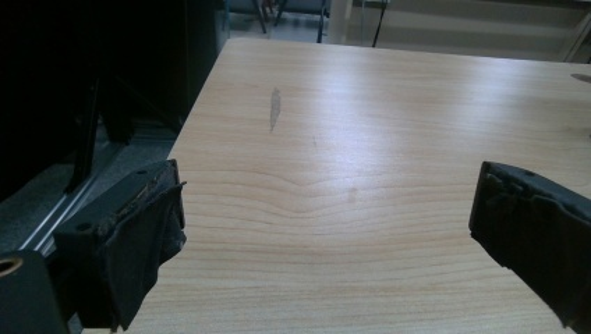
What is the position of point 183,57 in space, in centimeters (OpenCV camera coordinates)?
(-43.7, -42.7, 117.1)

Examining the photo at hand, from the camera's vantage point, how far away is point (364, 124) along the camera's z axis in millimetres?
273

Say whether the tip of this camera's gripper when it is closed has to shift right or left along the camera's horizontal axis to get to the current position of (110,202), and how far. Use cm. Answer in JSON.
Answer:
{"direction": "left", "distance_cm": 5.0}

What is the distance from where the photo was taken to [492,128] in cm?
29.0

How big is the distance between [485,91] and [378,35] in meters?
1.197

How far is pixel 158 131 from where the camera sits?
1.365m

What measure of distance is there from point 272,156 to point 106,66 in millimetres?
1119

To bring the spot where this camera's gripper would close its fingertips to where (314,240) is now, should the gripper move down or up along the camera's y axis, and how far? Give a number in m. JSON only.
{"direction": "down", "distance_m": 0.032}

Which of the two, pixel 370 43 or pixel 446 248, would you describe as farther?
pixel 370 43

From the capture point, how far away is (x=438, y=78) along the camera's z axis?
39.6 centimetres

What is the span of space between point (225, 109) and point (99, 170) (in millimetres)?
1108

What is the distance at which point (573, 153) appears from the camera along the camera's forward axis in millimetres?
264

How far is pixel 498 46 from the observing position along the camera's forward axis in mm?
1418

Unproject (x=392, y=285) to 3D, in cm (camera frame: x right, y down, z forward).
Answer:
(4.6, 5.7, 14.4)

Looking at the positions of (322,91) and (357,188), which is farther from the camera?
(322,91)

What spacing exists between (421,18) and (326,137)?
143.2 cm

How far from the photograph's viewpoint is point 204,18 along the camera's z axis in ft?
3.867

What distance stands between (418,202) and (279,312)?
0.115 metres

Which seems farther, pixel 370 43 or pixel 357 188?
pixel 370 43

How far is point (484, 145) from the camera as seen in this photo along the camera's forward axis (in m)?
0.262

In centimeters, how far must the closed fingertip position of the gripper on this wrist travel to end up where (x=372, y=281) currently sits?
6.3

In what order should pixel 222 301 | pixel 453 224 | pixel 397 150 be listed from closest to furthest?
pixel 222 301 < pixel 453 224 < pixel 397 150

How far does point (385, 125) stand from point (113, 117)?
4.048ft

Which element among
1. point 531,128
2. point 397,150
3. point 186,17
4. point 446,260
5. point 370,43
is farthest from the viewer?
point 370,43

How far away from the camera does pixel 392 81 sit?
37.0 cm

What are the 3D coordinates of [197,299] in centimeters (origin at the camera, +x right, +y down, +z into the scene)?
(-4.3, 5.7, 13.0)

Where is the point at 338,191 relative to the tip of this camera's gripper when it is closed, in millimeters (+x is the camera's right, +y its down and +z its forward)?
(18, 8, 82)
